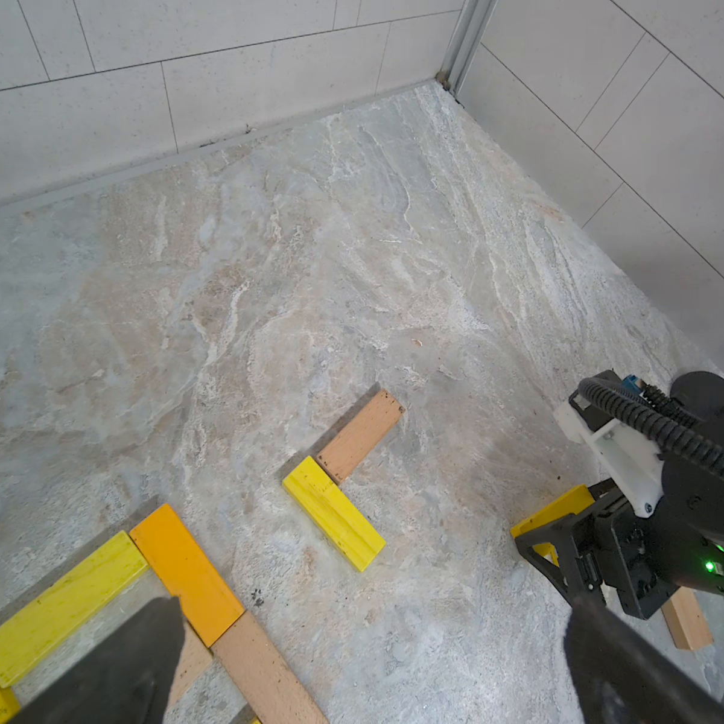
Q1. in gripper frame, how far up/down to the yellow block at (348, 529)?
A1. The gripper should go 15.1 cm down.

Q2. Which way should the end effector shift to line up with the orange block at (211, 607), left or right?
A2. left

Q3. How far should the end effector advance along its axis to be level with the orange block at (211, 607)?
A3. That'd be 11.2 cm.

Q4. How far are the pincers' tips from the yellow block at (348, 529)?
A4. roughly 22.7 cm

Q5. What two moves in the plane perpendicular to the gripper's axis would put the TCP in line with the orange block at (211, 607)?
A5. It's 10.6 cm left and 15.7 cm down.

